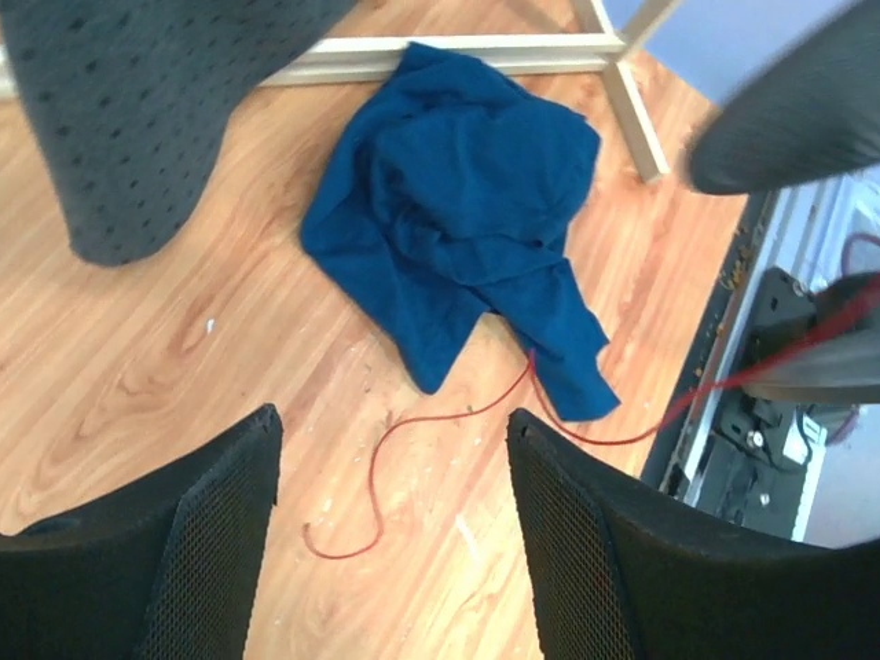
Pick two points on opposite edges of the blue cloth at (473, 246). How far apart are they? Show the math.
Physical span ≈ 24.2 cm
Edge pixels: (447, 372), (508, 78)
Span in the image = √((508 − 447)² + (372 − 78)²) = 300 px
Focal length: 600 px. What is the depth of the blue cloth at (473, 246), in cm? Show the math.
Depth = focal length × physical span / span in the image = 600 × 24.2 / 300 = 48.4 cm
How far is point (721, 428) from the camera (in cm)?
52.5
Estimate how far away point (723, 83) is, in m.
0.66
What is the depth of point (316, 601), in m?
0.40
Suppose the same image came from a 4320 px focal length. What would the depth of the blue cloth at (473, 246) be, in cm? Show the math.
Depth = focal length × physical span / span in the image = 4320 × 24.2 / 300 = 348.5 cm
